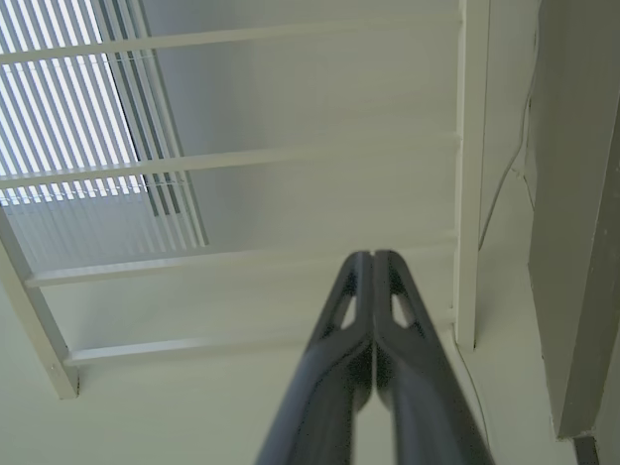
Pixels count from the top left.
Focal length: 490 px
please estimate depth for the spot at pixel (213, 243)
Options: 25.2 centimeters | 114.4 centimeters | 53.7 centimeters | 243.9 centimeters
114.4 centimeters

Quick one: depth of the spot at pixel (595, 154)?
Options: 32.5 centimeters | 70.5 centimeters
70.5 centimeters

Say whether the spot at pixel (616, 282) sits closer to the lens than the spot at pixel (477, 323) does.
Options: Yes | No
Yes

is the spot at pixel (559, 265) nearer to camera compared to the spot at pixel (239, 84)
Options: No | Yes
Yes

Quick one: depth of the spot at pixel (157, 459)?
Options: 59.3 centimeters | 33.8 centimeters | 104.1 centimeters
104.1 centimeters

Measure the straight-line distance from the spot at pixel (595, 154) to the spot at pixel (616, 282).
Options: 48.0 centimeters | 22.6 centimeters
22.6 centimeters

